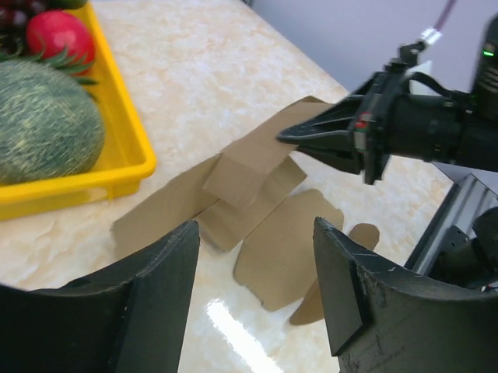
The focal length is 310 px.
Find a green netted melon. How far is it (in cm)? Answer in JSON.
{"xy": [52, 132], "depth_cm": 25.4}
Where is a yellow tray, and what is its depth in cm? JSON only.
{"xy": [120, 151], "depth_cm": 38.8}
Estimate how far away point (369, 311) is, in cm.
7.4
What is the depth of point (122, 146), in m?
0.388
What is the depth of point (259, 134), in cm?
32.0
